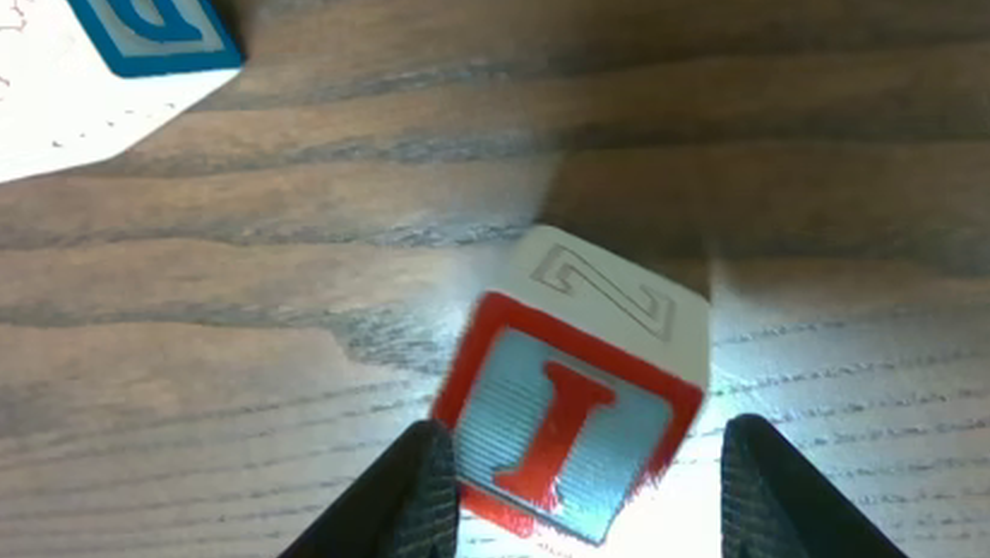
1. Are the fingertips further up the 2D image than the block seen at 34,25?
no
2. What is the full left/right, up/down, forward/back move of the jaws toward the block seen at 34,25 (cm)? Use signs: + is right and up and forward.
[-6.7, 5.1, 2.2]
